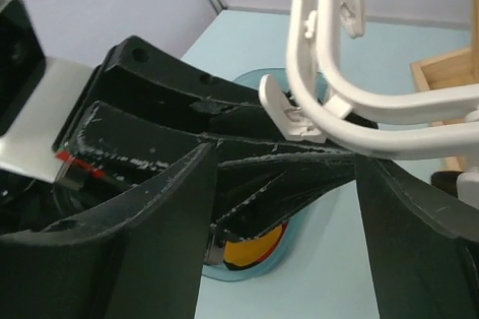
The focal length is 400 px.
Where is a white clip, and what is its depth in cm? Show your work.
Position in the image: (296, 127)
Opposite edges: (259, 84), (308, 140)
Apparent size = sqrt((308 - 259)^2 + (140 - 84)^2) = 74 px
Physical size ≈ 3.2 cm
Distance from the camera = focal length * physical size / apparent size = 400 * 3.2 / 74 = 17.3 cm
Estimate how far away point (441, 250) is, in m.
0.067
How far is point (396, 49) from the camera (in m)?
0.757
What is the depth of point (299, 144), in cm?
17.0
